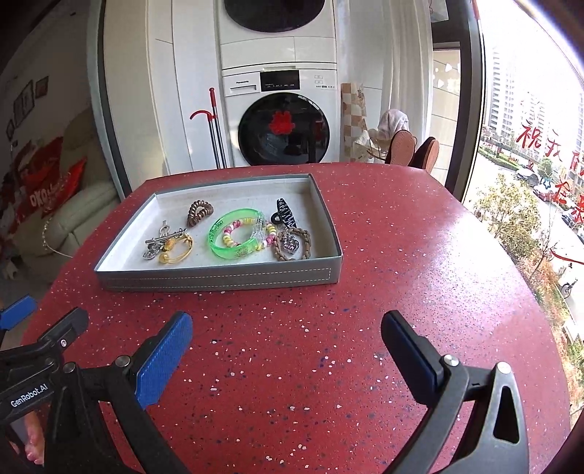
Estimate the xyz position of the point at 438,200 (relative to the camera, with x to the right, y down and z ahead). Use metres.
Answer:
(0.293, -0.093, 0.352)

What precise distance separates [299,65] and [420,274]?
44.51 inches

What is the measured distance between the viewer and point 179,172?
1.043 metres

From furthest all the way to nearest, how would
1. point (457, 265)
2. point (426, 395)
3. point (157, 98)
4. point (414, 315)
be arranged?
1. point (157, 98)
2. point (457, 265)
3. point (414, 315)
4. point (426, 395)

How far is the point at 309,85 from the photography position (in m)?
0.915

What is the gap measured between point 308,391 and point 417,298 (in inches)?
5.56

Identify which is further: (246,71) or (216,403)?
(246,71)

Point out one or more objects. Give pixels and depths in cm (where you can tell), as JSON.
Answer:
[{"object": "silver clip", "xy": [162, 241], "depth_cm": 27.8}, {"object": "brown braided bracelet", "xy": [294, 244]}, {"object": "brown spiral hair tie", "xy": [200, 212]}, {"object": "red table", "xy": [402, 255], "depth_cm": 24.8}, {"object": "yellow hair tie", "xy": [179, 248]}, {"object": "grey tray", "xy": [219, 279], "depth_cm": 20.9}]

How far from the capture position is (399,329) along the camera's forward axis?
0.280 ft

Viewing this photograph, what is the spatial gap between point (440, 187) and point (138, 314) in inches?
22.67

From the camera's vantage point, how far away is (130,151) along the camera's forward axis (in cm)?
82.0

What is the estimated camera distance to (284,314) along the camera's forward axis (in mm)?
200

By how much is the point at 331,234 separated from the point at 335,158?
110.1 cm

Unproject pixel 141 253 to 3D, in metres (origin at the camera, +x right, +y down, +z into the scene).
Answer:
(-0.208, 0.007, 0.275)

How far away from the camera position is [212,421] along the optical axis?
0.123m

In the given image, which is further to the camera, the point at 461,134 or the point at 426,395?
the point at 461,134

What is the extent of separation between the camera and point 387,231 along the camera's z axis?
28.7 centimetres

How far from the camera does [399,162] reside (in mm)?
752
